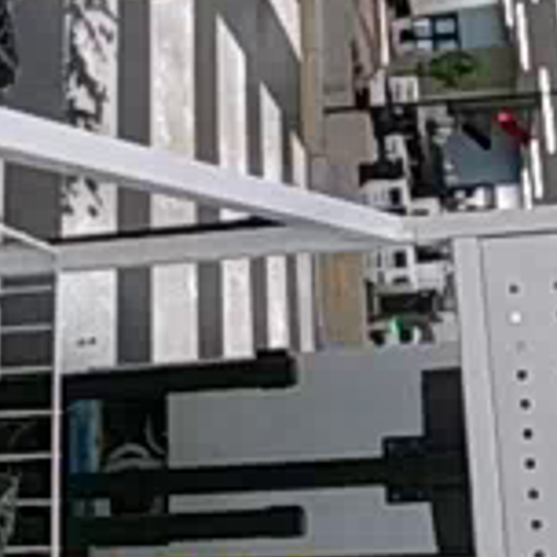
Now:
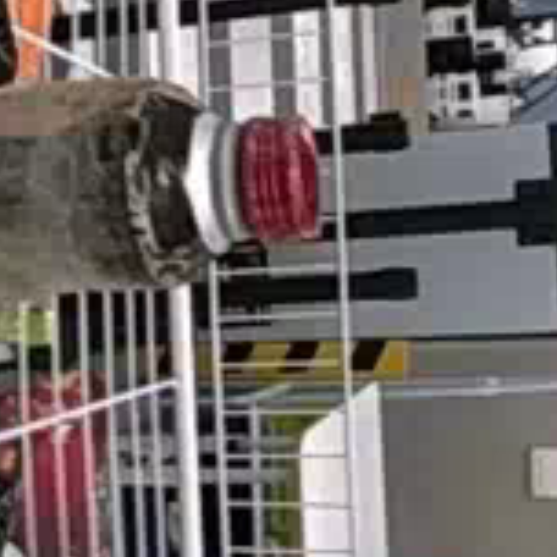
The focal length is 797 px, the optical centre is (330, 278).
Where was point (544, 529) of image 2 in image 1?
out of view
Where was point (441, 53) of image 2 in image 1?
hidden
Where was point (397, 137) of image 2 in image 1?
[283, 374]
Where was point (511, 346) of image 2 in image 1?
out of view
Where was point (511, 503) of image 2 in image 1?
out of view
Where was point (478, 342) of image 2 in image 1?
out of view
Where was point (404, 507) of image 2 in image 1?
out of view
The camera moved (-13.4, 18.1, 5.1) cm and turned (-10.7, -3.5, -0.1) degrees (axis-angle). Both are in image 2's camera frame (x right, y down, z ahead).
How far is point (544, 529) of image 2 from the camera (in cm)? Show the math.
Match in image 1: out of view, so can't triangulate
Depth: about 203.7 cm
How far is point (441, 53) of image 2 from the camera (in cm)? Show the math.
Match in image 1: hidden, so can't triangulate
Depth: about 904.5 cm
